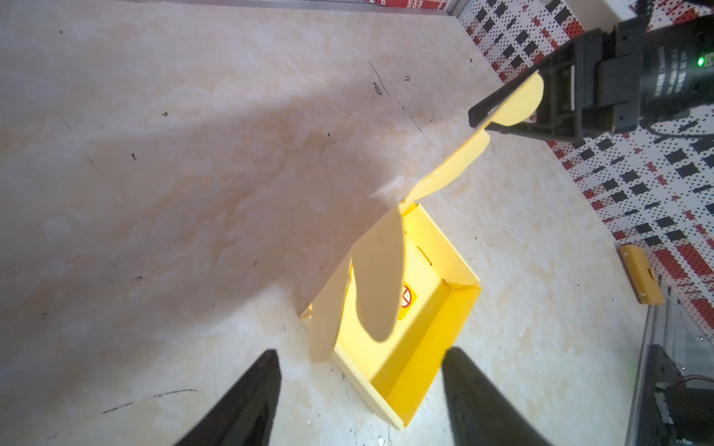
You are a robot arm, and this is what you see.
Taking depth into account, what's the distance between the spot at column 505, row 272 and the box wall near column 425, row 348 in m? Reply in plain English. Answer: Somewhere around 0.18 m.
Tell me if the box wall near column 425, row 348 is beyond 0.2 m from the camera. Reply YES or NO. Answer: YES
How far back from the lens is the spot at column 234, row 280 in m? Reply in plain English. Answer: It's roughly 0.20 m from the lens.
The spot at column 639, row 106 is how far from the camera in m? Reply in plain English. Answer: It's roughly 0.16 m from the lens.
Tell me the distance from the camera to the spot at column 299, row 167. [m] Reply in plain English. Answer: 0.27 m, roughly.
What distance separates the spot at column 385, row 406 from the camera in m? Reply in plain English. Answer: About 0.18 m from the camera.
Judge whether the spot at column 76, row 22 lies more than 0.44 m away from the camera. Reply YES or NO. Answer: NO
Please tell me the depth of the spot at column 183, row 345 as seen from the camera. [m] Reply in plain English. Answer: Its depth is about 0.18 m.
